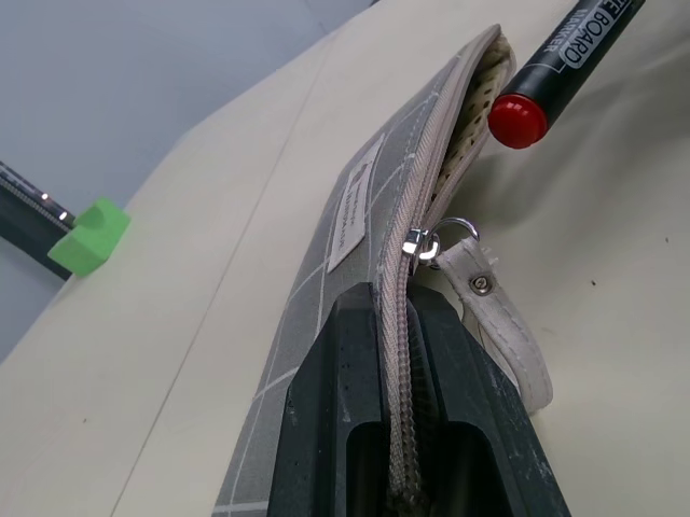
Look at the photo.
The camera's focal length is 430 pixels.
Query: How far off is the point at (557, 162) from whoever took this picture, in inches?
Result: Around 6.6 in.
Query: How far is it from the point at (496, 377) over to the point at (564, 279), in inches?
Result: Around 3.3 in.
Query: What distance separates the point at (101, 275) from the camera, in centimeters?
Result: Around 48.5 cm.
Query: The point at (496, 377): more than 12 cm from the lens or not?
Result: No.
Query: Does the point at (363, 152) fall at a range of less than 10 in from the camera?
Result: Yes.
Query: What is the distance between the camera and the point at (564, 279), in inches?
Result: Around 5.2 in.
